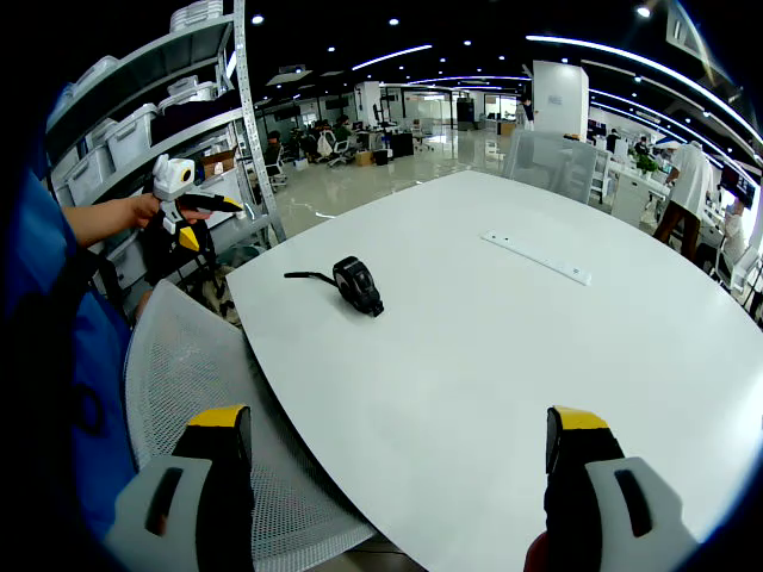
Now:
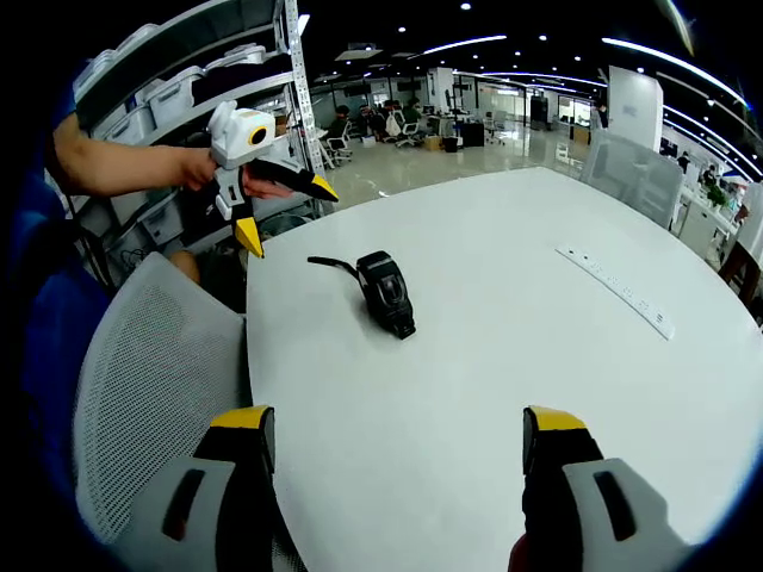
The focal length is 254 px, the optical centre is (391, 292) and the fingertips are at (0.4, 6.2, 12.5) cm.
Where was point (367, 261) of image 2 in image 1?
[342, 264]
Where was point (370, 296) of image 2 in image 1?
[346, 289]
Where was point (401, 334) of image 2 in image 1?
[374, 313]
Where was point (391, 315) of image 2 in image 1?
[365, 299]
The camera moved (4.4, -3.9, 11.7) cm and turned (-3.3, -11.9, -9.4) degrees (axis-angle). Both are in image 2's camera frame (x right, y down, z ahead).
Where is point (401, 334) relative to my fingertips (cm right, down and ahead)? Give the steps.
Same point in image 1: (374, 313)
Lens distortion: small
Corrected for the turn = (374, 313) rotated by (3.3, 11.9, 9.4) degrees = (425, 300)
Shift in y = 300 − 334 = -34 px
Pixels from centre = 300 − 292 = 8 px
Depth = (focal length × move down − pixels from centre × move ahead) ÷ shift = (254 × (-3.9) − 8 × 11.7) ÷ (-34) = (-990.6 − 93.6) ÷ (-34) = -1084.2 ÷ (-34) = 31.9 cm
Right of the camera ≈ 1.3 cm
Down from the camera ≈ 5.4 cm
From the fingertips = (right, down, depth) − fingertips = (1.3, 5.4, 31.9) − (0.4, 6.2, 12.5) = (0.9, -0.8, 19.4) cm
If I closed now, would that point be between the fingertips? no
